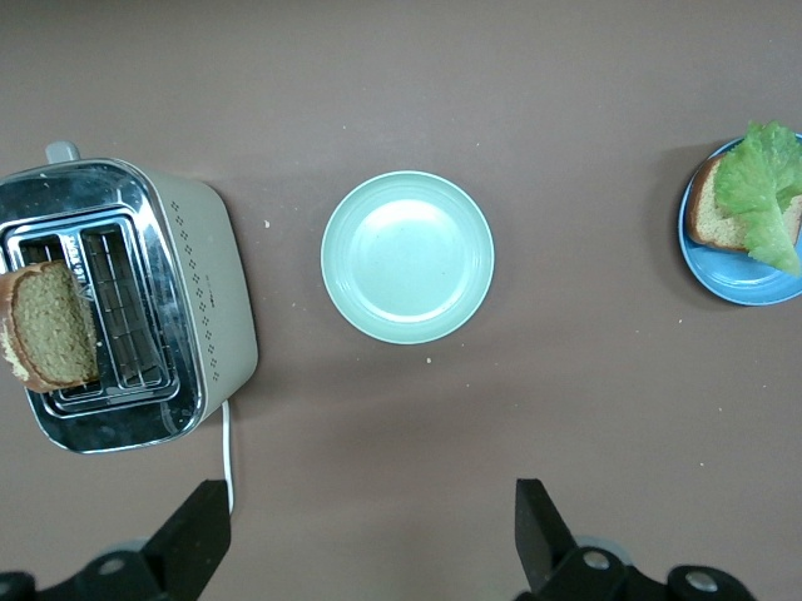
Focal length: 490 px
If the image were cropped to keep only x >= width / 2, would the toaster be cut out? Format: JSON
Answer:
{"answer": "yes"}
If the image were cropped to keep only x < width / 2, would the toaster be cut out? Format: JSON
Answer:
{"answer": "no"}
